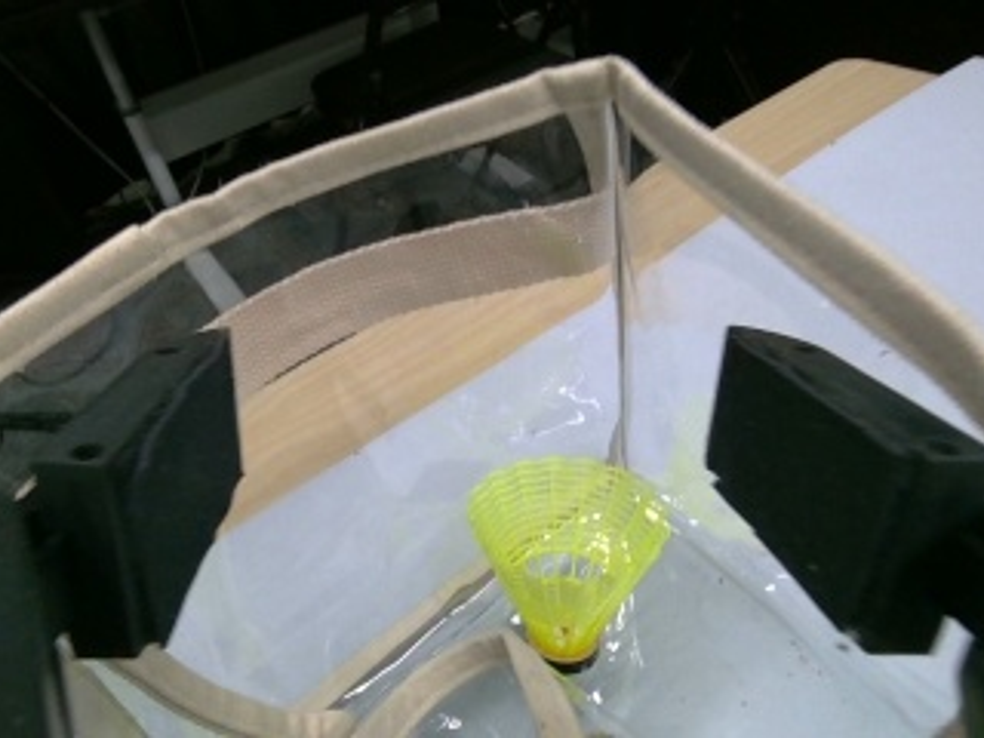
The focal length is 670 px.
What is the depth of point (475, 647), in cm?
17.9
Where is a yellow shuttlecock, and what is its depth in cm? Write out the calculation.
Pixel: (567, 515)
Edges: (505, 585), (658, 506)
Apparent size = √((658 − 505)² + (585 − 506)²) = 172 px
True size ≈ 6.0 cm
Depth = focal length × true size ÷ apparent size = 670 × 6.0 ÷ 172 = 23.4 cm
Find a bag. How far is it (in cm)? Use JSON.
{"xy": [481, 330], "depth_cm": 39.1}
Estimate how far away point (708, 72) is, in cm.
143.0
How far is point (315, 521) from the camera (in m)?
0.31
